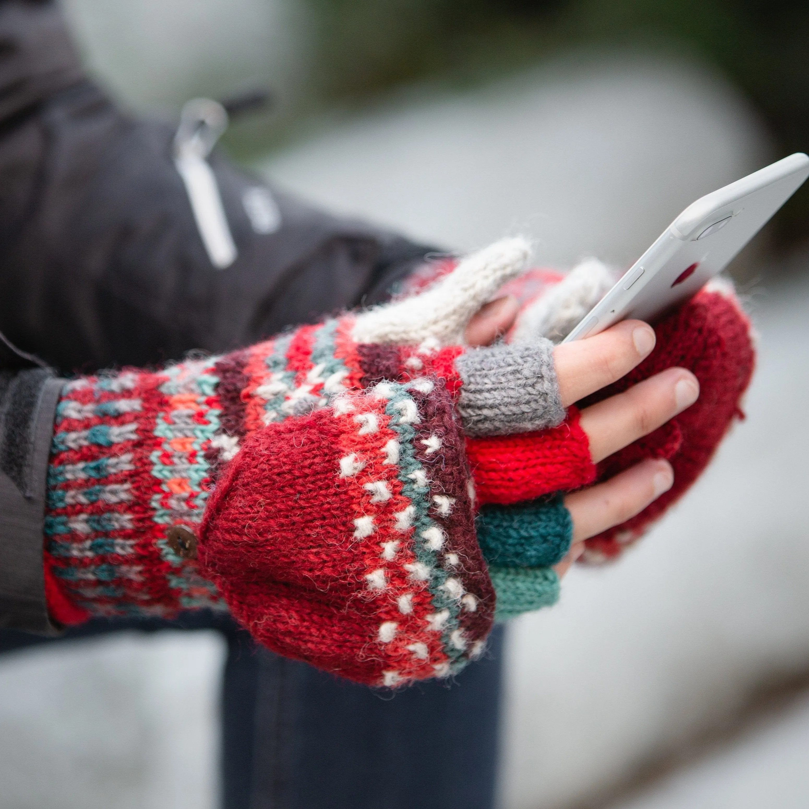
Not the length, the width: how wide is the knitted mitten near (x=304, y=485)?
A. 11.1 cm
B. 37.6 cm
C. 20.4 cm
A
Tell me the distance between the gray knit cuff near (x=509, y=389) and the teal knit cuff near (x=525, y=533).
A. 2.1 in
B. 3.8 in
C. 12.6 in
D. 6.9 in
A
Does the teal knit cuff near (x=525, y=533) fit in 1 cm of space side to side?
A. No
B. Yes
A
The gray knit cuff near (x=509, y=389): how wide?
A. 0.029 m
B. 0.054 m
A
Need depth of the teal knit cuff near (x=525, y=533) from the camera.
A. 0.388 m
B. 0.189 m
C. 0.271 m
A
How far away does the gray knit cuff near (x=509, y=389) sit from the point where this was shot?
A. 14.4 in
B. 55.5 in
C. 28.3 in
A
